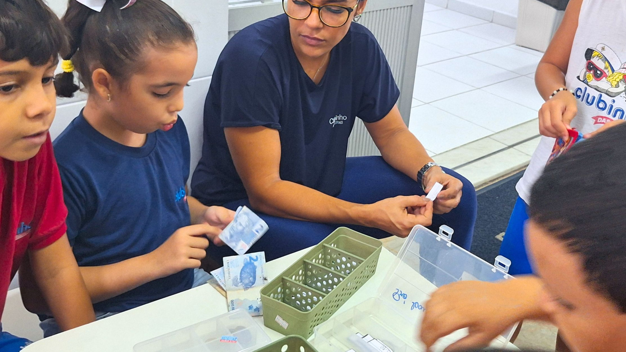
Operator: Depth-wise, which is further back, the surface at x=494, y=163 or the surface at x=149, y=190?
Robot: When the surface at x=494, y=163 and the surface at x=149, y=190 are compared by camera distance, the farther is the surface at x=494, y=163.
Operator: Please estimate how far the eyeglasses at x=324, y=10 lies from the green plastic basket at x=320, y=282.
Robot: distance from the eyeglasses at x=324, y=10 to the green plastic basket at x=320, y=282 is roughly 0.51 m
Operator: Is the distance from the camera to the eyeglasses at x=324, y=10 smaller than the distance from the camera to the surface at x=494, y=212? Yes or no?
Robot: yes
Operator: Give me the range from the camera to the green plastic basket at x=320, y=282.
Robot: The range from the camera to the green plastic basket at x=320, y=282 is 1.48 m.
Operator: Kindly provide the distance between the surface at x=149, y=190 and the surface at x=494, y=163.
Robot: A straight line from the surface at x=149, y=190 to the surface at x=494, y=163 would be 1.23 m long.
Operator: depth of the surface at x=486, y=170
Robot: The z-distance from the camera to the surface at x=486, y=170 is 2.48 m.
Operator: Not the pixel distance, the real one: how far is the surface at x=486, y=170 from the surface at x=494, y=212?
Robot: The estimated distance from the surface at x=494, y=212 to the surface at x=486, y=170 is 0.20 m.
